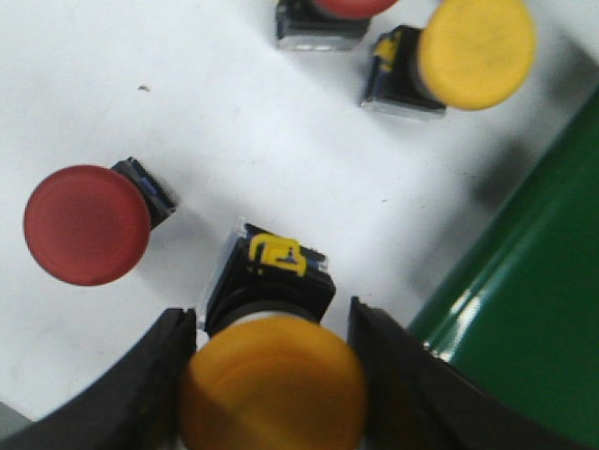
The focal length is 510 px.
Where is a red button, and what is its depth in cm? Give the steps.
Location: (86, 223)
Endpoints: (24, 226), (149, 226)
Span in the image = 149 - 24 = 125 px
Physical span ≈ 3.8 cm
Distance from the camera = focal length * physical span / span in the image = 510 * 3.8 / 125 = 15.5 cm
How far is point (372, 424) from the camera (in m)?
0.103
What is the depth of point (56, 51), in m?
0.222
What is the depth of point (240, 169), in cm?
23.8
